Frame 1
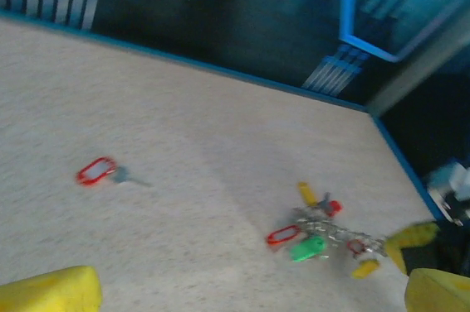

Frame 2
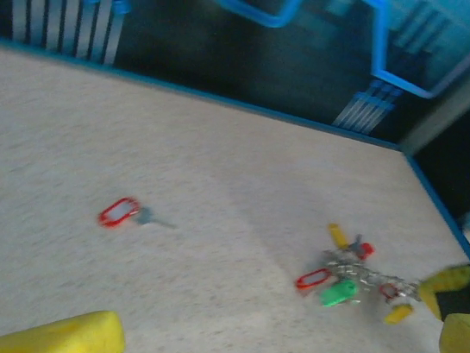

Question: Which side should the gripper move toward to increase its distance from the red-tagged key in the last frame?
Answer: right

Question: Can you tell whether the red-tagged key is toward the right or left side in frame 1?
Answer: left

